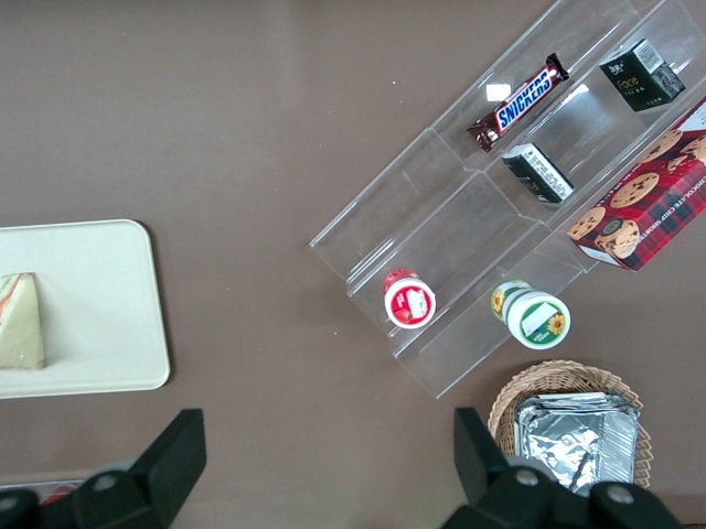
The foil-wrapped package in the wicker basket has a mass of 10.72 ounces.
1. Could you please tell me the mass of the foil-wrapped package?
10.72 ounces
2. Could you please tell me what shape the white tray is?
The white tray is rectangular with rounded corners.
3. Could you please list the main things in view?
Clear organizer, chocolate bar, small boxes, cookie box, two small tubs, wicker basket, foil package, white tray, sandwich wedge
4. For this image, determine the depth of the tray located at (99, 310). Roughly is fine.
632mm.
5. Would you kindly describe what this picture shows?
A brownish-grey tabletop seen from above holds various packaged items in and around a clear divided organizer, along with a wicker basket and a white tray, with black gripper fingers at the bottom edge.
